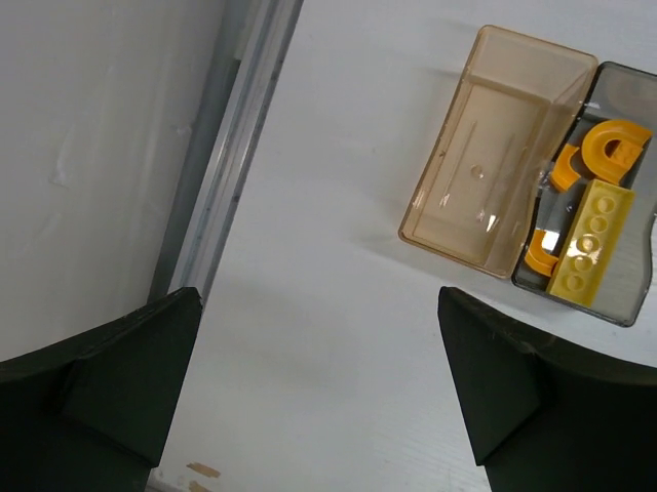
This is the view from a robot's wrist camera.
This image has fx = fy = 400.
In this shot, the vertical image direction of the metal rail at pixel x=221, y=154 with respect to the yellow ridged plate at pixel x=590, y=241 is up.
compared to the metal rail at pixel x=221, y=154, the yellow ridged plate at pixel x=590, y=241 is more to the right in this shot.
